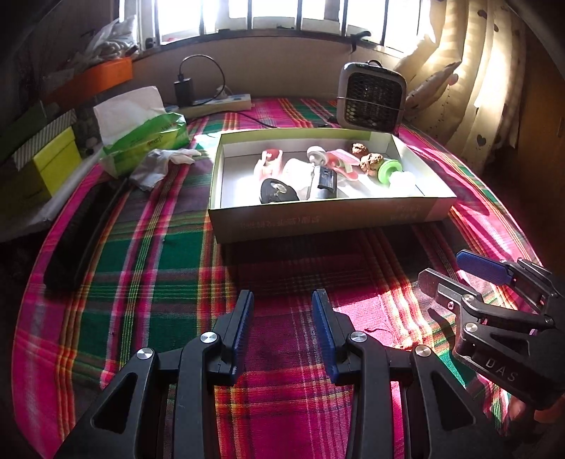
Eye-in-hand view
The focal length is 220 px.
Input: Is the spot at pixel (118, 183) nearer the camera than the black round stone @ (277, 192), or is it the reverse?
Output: the black round stone @ (277, 192)
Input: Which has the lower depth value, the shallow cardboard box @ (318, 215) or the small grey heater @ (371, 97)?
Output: the shallow cardboard box
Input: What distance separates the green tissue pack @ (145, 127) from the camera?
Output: 0.246 m
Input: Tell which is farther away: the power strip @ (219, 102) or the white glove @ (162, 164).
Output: the power strip
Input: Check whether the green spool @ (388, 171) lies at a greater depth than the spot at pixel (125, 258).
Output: yes
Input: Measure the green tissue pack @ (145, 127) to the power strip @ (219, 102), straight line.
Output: 0.209 m
